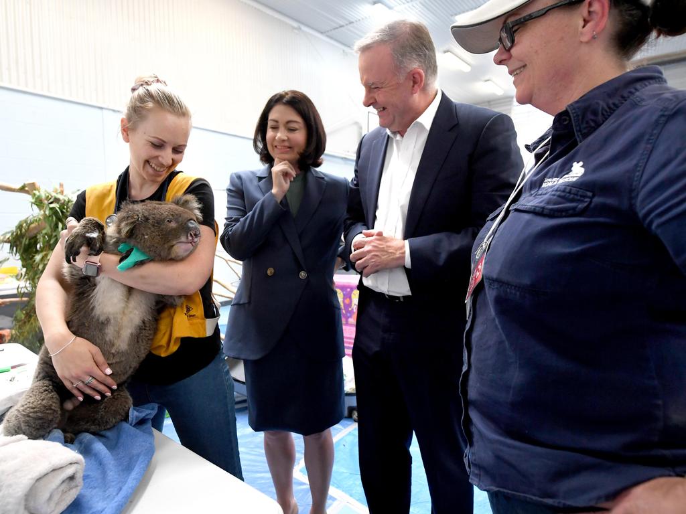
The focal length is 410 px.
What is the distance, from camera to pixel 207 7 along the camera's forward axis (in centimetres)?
626

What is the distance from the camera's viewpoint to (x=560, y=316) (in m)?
0.68

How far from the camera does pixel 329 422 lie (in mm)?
1821

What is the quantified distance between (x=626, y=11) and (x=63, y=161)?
5683 mm

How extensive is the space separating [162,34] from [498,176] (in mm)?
5977

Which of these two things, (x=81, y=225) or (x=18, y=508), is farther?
(x=81, y=225)

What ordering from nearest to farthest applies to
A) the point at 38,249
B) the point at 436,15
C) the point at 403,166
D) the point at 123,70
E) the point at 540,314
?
the point at 540,314 < the point at 403,166 < the point at 38,249 < the point at 123,70 < the point at 436,15

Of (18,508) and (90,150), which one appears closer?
(18,508)

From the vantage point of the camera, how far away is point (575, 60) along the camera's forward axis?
779mm

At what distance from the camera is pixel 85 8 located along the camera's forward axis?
16.0ft

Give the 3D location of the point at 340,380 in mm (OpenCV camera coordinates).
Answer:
(-11, 561, 1847)

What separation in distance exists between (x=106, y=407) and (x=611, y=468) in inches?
46.5

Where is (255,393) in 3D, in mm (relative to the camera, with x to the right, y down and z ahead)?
(-385, 600, 1793)

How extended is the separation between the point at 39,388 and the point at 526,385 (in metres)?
1.19

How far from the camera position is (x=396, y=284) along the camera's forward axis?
4.75ft

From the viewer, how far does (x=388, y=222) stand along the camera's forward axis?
154 cm

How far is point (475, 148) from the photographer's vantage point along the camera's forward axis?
1.39m

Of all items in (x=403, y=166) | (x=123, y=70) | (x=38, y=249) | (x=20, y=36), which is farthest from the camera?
(x=123, y=70)

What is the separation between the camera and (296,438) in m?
2.89

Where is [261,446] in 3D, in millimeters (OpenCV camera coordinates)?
(-554, 1292, 2770)

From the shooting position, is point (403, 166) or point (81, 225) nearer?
point (81, 225)

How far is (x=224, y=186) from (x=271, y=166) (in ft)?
17.1

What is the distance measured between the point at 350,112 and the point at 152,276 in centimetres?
911
